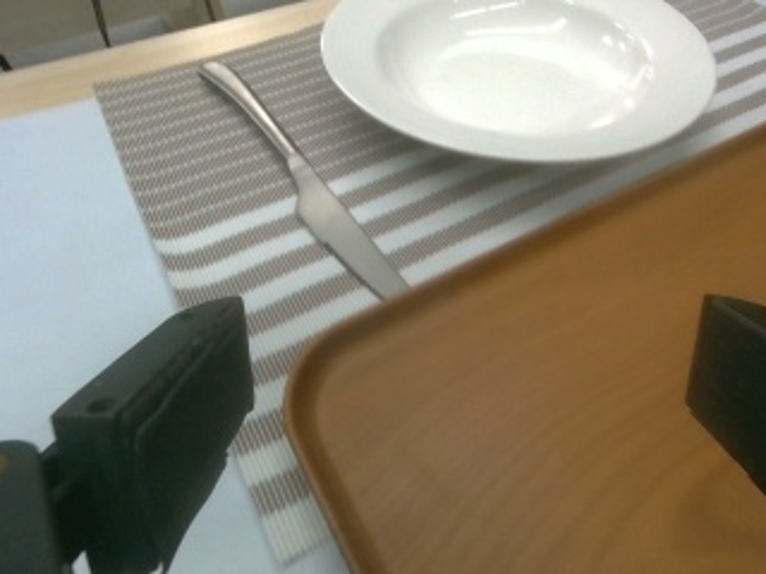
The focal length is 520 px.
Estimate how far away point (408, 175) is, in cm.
26.4
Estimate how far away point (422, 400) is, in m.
0.185
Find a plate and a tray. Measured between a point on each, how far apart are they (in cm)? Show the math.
Plate: at (523, 80), depth ≈ 30.8 cm
Tray: at (508, 453), depth ≈ 17.5 cm
Offset across the image ≈ 18.2 cm
Depth offset = 30.8 - 17.5 = 13.3 cm
Straight-line distance = √(offset across the image² + depth offset²) = √(18.2² + 13.3²) = 22.5 cm
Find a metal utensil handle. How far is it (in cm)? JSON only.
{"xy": [216, 72], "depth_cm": 30.7}
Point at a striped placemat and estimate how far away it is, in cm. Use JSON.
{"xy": [441, 204], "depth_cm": 25.1}
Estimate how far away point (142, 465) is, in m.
0.062
